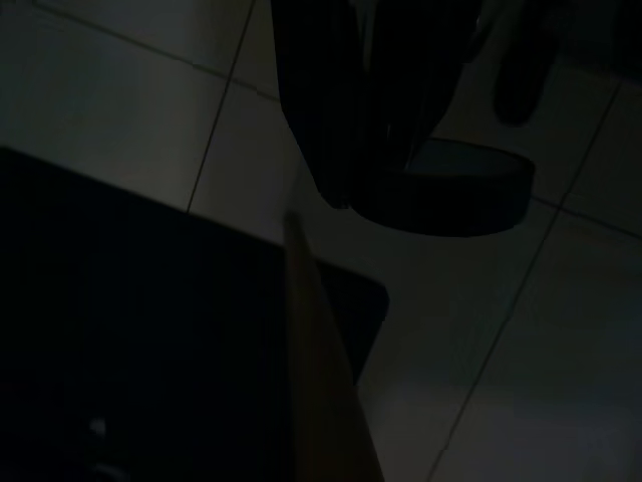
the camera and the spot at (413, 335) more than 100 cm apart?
No.
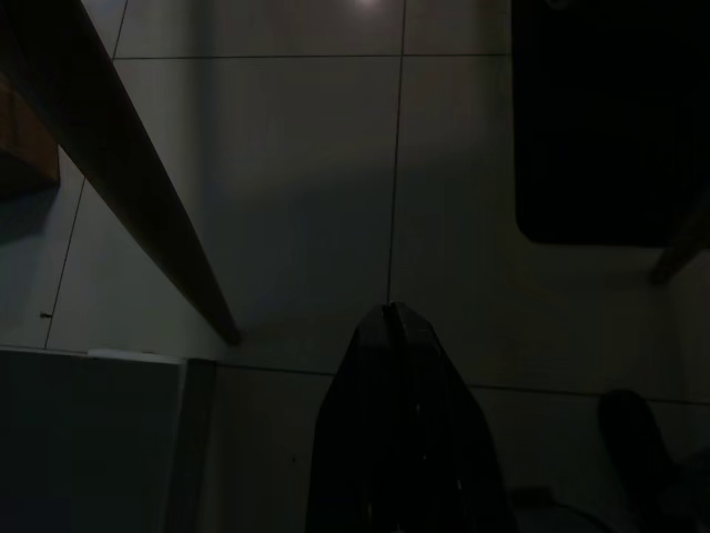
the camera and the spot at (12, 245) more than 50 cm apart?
Yes.
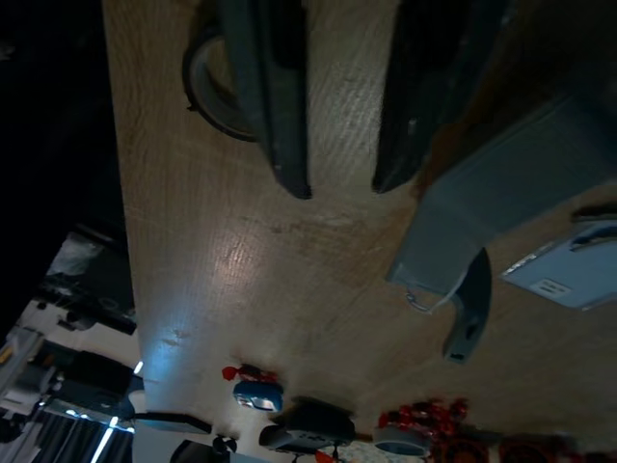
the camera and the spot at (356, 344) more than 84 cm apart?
No.
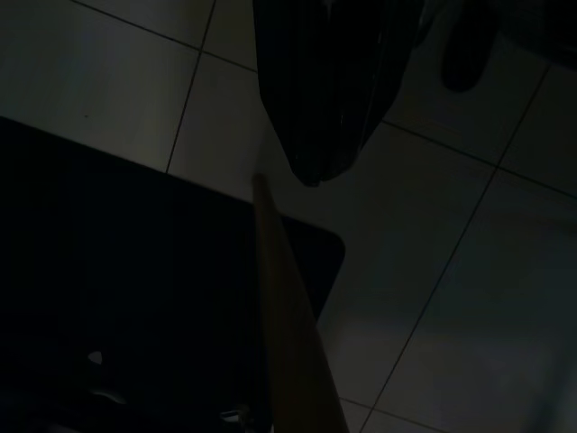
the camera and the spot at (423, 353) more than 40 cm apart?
Yes.
